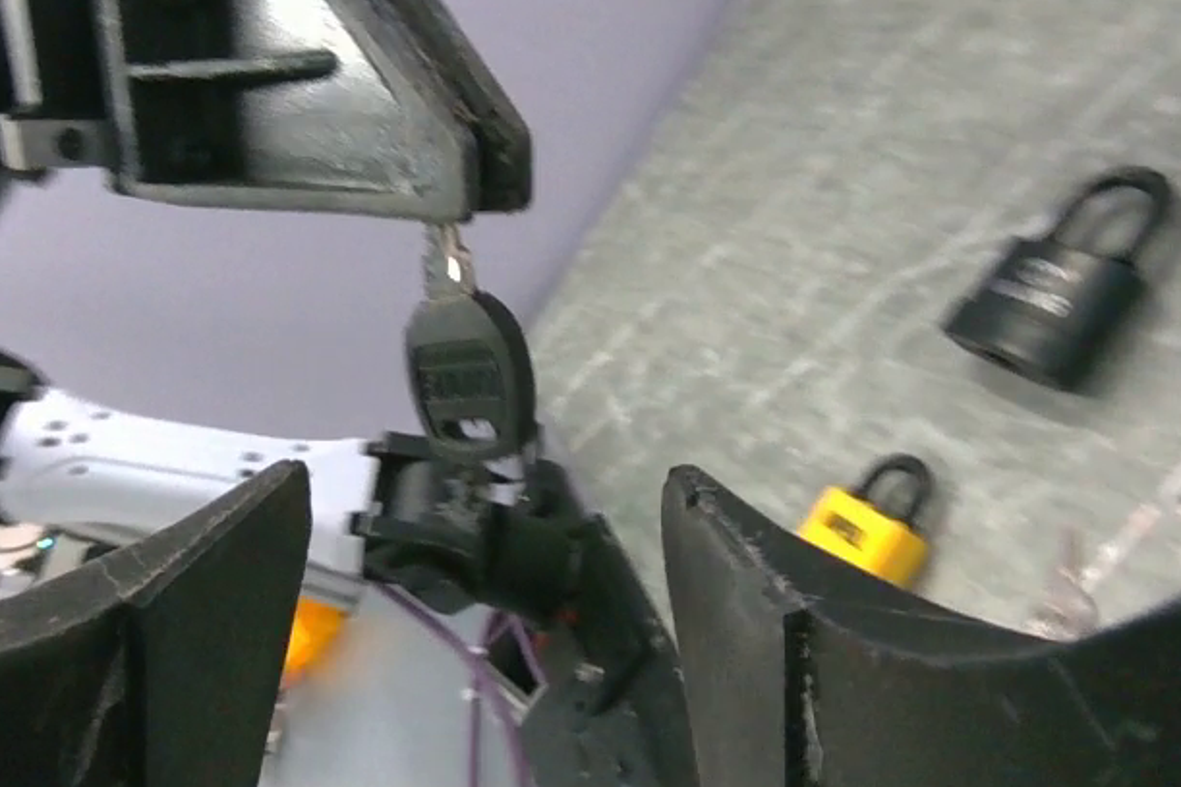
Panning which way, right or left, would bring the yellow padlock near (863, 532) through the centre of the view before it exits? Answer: right
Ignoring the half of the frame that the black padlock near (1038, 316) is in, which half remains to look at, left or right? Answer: left
